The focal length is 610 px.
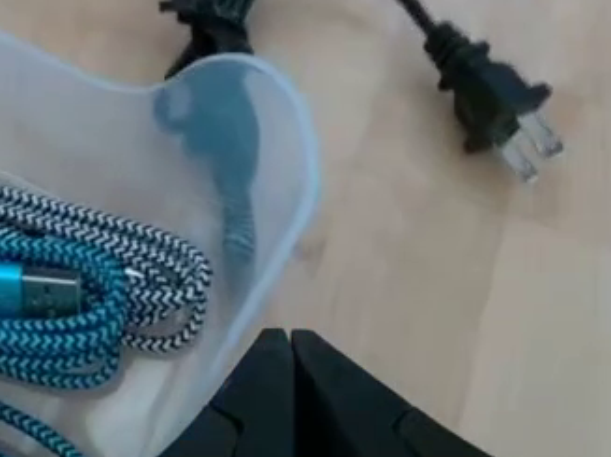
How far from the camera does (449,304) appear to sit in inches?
6.64

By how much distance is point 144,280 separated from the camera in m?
0.143

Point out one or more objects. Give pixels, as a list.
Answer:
- clear tray (243, 125)

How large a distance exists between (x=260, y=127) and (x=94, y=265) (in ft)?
0.195

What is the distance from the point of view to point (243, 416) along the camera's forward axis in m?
0.071

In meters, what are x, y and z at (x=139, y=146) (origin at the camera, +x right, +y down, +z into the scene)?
(-0.048, -0.023, 0.169)

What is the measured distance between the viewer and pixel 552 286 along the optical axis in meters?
0.175

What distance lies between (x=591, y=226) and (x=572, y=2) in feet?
0.281

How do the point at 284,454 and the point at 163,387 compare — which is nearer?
the point at 284,454

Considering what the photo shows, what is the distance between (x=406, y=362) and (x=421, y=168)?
5.9 cm

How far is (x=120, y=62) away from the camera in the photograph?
18.5 cm

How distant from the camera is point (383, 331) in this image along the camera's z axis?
0.535ft

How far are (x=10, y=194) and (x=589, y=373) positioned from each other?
155mm

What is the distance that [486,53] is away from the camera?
0.190 metres

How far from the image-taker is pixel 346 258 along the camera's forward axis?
170 mm

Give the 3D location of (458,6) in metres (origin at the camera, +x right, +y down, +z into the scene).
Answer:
(0.051, -0.075, 0.215)

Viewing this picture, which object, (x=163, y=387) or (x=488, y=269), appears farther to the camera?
(x=488, y=269)

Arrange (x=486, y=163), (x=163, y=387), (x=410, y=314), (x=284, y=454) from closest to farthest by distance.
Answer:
(x=284, y=454) → (x=163, y=387) → (x=410, y=314) → (x=486, y=163)
